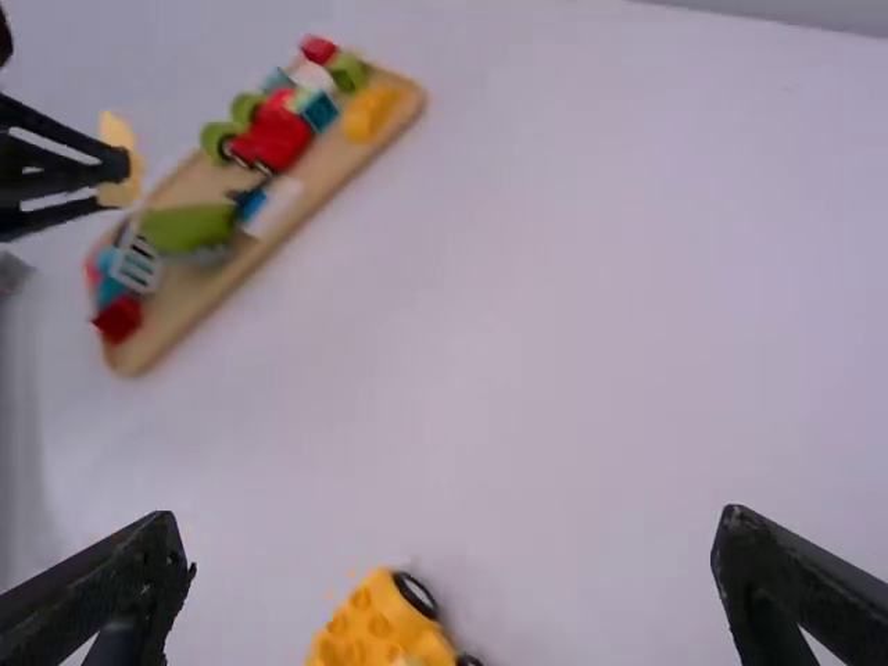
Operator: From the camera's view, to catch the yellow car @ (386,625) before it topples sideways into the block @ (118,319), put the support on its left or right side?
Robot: left
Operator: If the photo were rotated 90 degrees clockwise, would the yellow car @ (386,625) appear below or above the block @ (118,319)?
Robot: below
